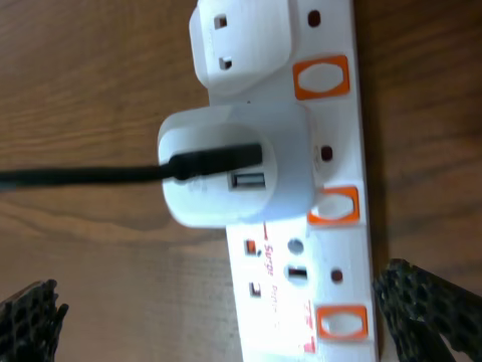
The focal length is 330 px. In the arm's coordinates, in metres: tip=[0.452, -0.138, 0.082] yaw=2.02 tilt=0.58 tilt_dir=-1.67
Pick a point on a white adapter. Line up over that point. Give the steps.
White adapter: pixel (265, 192)
Where the gripper would land: (275, 237)
Offset right in the image ≈ 0.006 m (measured in the arm's xy plane; from this camera angle, the point appears left of the landing spot)
Offset up in the image ≈ 0.027 m
Image right, in the arm's axes = (cos(yaw), sin(yaw)) = (cos(2.02), sin(2.02)) = (-0.434, 0.901)
Image up, in the arm's axes = (-sin(yaw), cos(yaw)) = (-0.901, -0.434)
Move = offset right * image right + offset up * image up = 0.006 * (-0.434, 0.901) + 0.027 * (-0.901, -0.434) = (-0.027, -0.006) m
Target = tip + move = (0.452, -0.138) + (-0.027, -0.006) = (0.425, -0.144) m
Length of the move = sqrt((-0.027)^2 + (-0.006)^2) = 0.028 m
Already lined up (within 0.02 m)? 0.028 >= 0.02, so no
